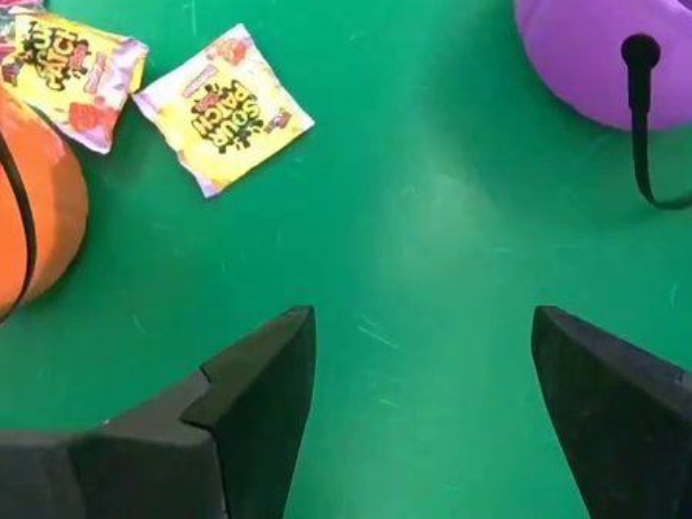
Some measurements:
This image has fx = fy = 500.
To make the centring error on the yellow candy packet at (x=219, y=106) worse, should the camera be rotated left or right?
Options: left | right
right

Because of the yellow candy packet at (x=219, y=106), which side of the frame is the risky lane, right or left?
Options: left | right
left

